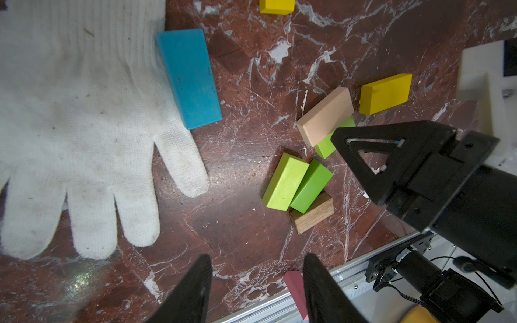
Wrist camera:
- Looking at the picture, what's the actual width of the blue block at (182,45)?
- 3 centimeters
- the small yellow block at (385,93), width
- 3 centimeters
- From end to end, how long is the small yellow block at (385,93)?
- 6 centimeters
- camera to the white knitted glove distance pls
- 12 centimeters
